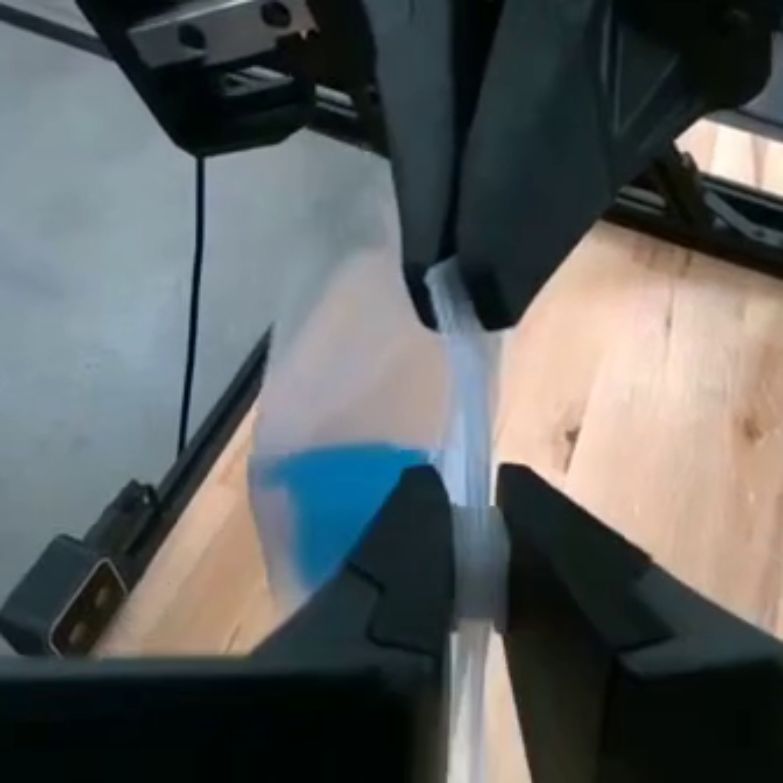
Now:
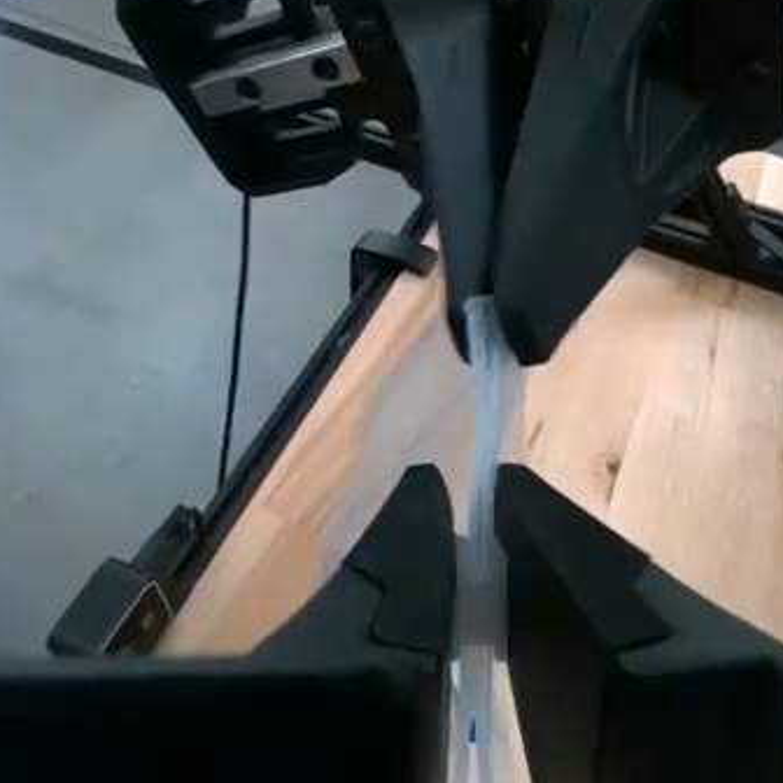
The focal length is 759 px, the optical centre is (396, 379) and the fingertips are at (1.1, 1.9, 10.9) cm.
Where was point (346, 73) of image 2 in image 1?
[297, 20]
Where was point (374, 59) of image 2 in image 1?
[327, 0]
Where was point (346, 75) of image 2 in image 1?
[297, 23]
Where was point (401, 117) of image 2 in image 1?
[357, 68]
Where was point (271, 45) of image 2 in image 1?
out of view
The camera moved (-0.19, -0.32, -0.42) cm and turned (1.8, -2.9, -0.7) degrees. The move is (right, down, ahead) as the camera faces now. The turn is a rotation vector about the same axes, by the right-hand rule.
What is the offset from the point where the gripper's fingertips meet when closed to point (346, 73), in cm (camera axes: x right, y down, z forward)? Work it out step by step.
Same point in image 1: (297, 20)
Lens distortion: small, but there's too little parallax to triangulate reliably
Estimated depth ≈ 16.0 cm
Right of the camera = (x - centre x) · depth / focal length = (346 - 396) · 16.0 / 759 = -1.1 cm
Down from the camera = (y - centre y) · depth / focal length = (73 - 379) · 16.0 / 759 = -6.5 cm
From the fingertips = (right, down, depth) - fingertips = (-1.1, -6.5, 16.0) - (1.1, 1.9, 10.9) = (-2.2, -8.4, 5.1) cm
Is that point where the fingertips would close? no
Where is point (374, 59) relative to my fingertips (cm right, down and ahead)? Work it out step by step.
Same point in image 1: (327, 0)
Lens distortion: small
Corrected for the turn = (327, 0) rotated by (-1.8, 2.9, 0.7) degrees = (371, 30)
Parallax in y = 30 - 59 = -29 px
Pixels from centre = 30 - 379 = -349 px
Depth = (focal length · move down - pixels from centre · move ahead) / parallax = (759 · (-0.32) - (-349) · (-0.42)) / (-29) = (-242.88 - 146.58) / (-29) = -389.46 / (-29) = 13.4 cm
Right of the camera = (x - centre x) · depth / focal length = (374 - 396) · 13.4 / 759 = -0.4 cm
Down from the camera = (y - centre y) · depth / focal length = (59 - 379) · 13.4 / 759 = -5.6 cm
From the fingertips = (right, down, depth) - fingertips = (-0.4, -5.6, 13.4) - (1.1, 1.9, 10.9) = (-1.5, -7.5, 2.5) cm
Is that point where the fingertips would close? no
